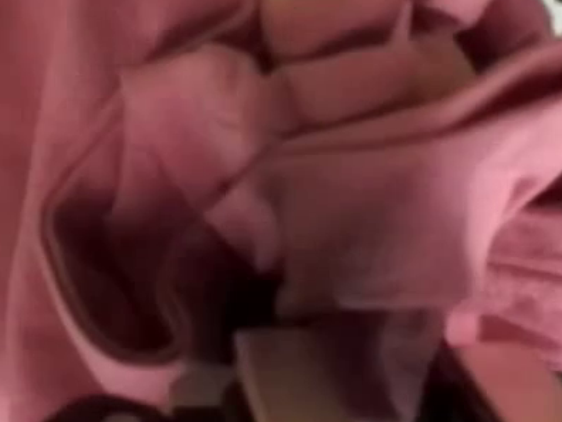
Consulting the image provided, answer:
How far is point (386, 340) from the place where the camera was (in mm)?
139

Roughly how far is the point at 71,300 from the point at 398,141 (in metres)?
0.049

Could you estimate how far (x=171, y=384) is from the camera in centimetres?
13.9

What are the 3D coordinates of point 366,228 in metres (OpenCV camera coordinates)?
(0.011, 0.002, 0.135)

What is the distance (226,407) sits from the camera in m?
0.126

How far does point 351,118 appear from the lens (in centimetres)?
14.0

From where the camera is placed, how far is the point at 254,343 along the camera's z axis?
0.134m

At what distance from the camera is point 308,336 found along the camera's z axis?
0.135m

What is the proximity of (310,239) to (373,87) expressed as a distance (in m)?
0.022

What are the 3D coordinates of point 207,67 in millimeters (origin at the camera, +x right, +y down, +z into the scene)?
(-10, -19, 137)

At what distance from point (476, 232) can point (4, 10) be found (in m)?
0.076

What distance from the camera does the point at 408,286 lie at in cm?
13.5

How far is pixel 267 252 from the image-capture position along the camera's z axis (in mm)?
139

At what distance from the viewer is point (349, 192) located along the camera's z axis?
0.443 ft

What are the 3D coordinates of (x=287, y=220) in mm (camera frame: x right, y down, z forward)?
(1, 1, 136)

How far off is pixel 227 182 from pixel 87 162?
20 mm
